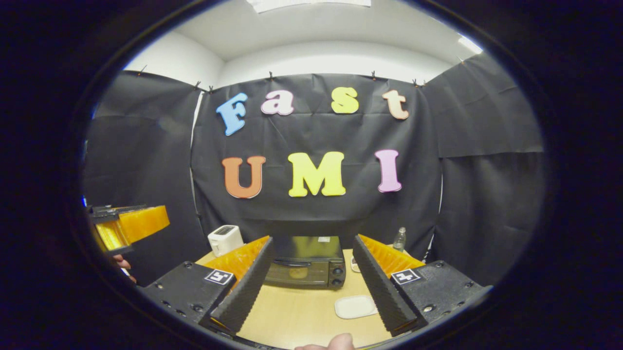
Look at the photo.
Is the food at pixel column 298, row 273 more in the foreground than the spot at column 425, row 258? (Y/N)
Y
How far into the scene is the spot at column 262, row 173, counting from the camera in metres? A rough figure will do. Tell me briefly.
Measured from the camera, the spot at column 262, row 173 is 0.96 m away.
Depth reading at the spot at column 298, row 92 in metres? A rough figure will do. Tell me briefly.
From the lens, the spot at column 298, row 92 is about 0.98 m away.
